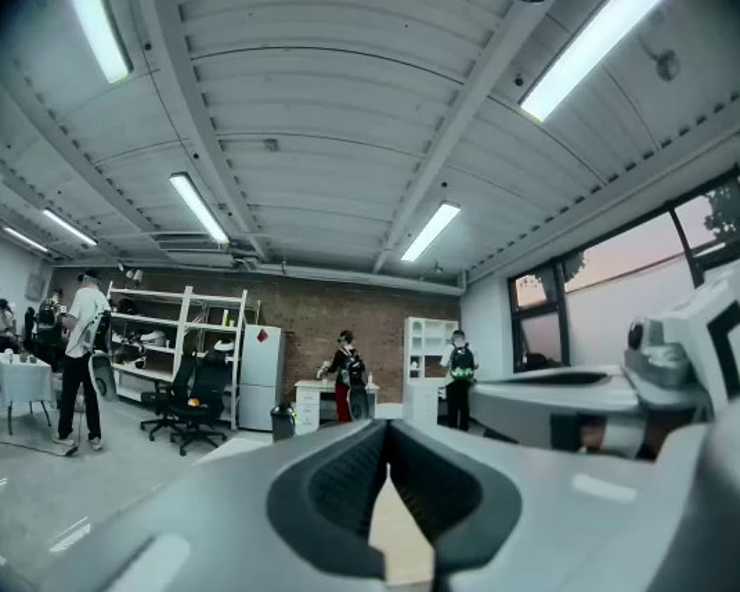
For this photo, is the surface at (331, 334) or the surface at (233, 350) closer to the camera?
The surface at (233, 350).
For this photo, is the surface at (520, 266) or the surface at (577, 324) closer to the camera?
The surface at (577, 324).
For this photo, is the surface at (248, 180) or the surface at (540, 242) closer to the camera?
The surface at (248, 180).
